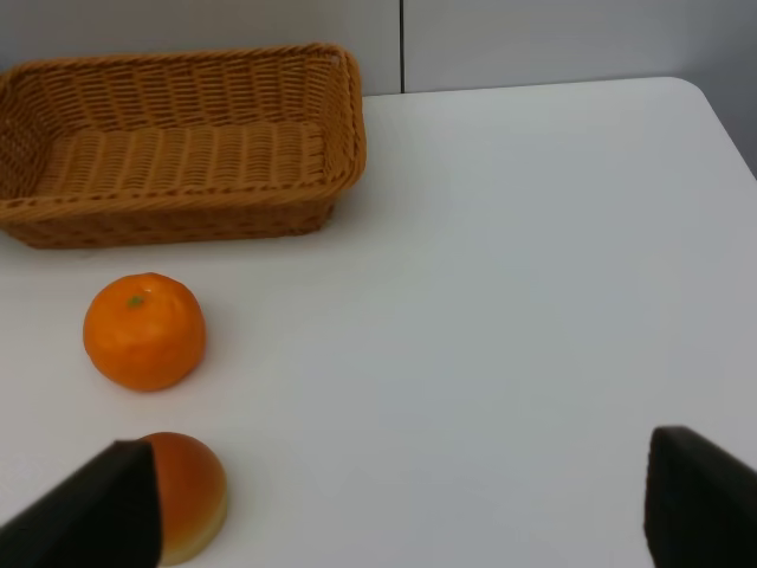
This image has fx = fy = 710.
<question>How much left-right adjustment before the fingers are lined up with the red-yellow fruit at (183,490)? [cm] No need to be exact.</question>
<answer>Around 10 centimeters to the left.</answer>
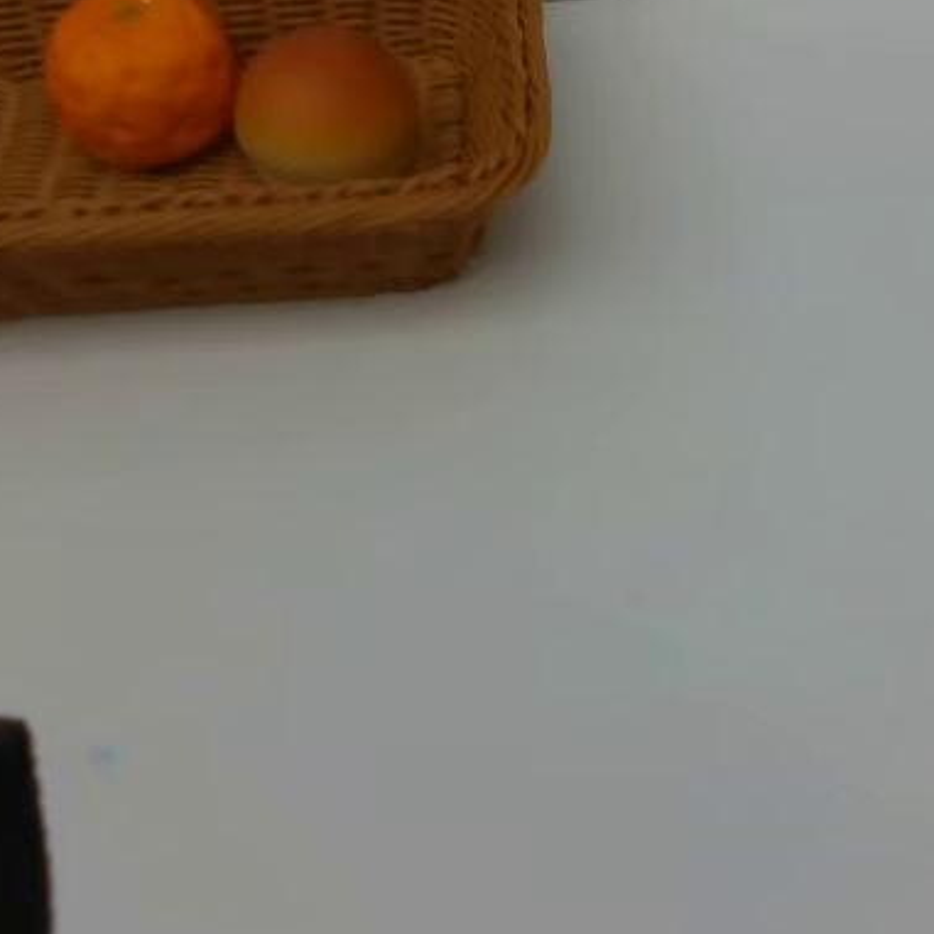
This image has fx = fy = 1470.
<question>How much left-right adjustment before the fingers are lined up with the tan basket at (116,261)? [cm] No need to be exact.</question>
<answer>Around 15 centimeters to the left.</answer>
